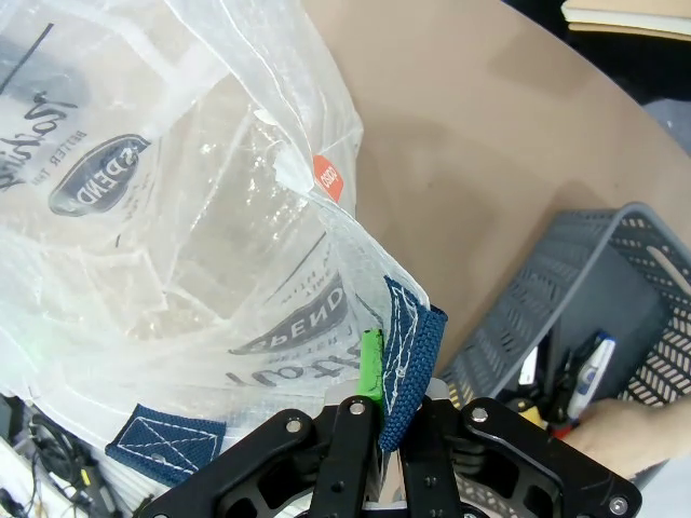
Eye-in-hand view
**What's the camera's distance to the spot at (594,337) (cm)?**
The spot at (594,337) sits about 34.2 cm away.

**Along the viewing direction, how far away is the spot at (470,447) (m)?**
About 0.093 m.

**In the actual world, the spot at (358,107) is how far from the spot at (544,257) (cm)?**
Looks like 21.8 cm.

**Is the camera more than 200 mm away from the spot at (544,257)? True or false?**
true

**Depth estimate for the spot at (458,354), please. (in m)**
0.367 m.

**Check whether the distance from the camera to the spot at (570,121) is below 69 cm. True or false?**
true

